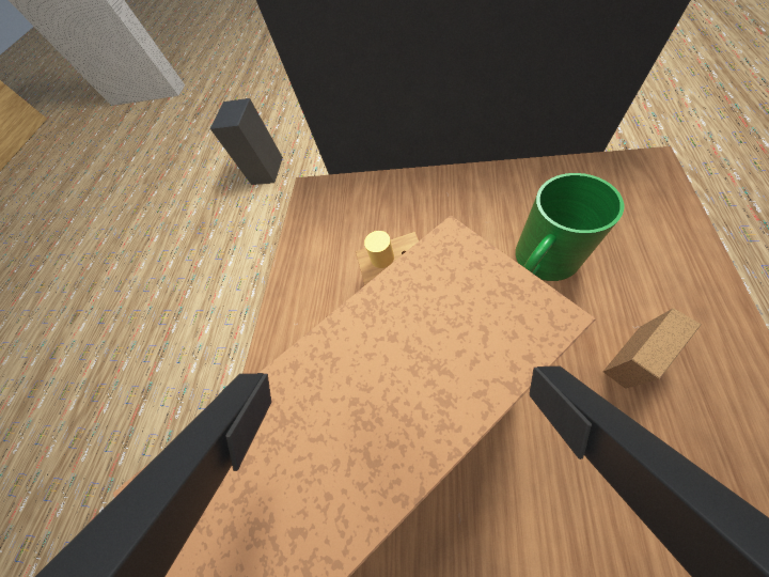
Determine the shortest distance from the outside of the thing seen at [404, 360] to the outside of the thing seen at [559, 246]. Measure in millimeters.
64mm
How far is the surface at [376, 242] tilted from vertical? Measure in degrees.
90 degrees
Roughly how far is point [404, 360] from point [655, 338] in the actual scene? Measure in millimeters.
235mm
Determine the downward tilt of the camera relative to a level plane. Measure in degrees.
62 degrees
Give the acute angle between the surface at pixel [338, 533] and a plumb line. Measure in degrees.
90 degrees
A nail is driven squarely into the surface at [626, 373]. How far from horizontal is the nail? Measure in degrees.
0 degrees
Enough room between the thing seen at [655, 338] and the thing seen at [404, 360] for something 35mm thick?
yep
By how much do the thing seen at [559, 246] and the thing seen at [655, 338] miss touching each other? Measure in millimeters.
80mm
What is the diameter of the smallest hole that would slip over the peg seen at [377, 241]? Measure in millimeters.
27mm
